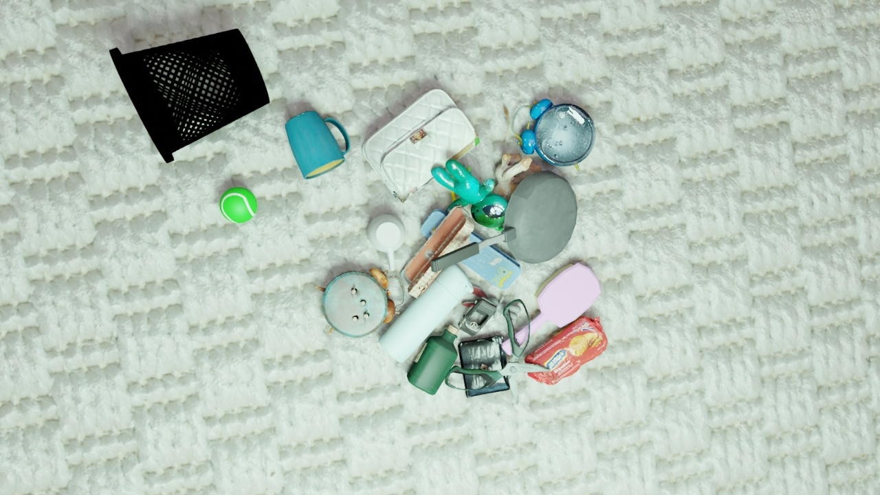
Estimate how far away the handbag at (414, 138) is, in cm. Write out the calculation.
Edges: (379, 175), (462, 111)
True size across the view: about 19.5 cm
Size in the image = sqrt((462 - 379)^2 + (175 - 111)^2) = 105 px
Focal length: about 630 px
Depth = focal length * true size / size in the image = 630 * 19.5 / 105 = 117.0 cm
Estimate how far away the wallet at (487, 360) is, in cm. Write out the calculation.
Edges: (479, 338), (489, 393)
True size across the view: about 10.9 cm
Size in the image = sqrt((489 - 479)^2 + (393 - 338)^2) = 56 px
Depth = focal length * true size / size in the image = 630 * 10.9 / 56 = 122.6 cm
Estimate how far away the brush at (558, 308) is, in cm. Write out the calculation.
Edges: (517, 340), (594, 273)
True size across the view: about 19.9 cm
Size in the image = sqrt((594 - 517)^2 + (340 - 273)^2) = 102 px
Depth = focal length * true size / size in the image = 630 * 19.9 / 102 = 122.9 cm
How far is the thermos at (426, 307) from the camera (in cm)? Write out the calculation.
Edges: (464, 273), (387, 354)
True size across the view: about 21.1 cm
Size in the image = sqrt((464 - 387)^2 + (354 - 273)^2) = 112 px
Depth = focal length * true size / size in the image = 630 * 21.1 / 112 = 118.7 cm
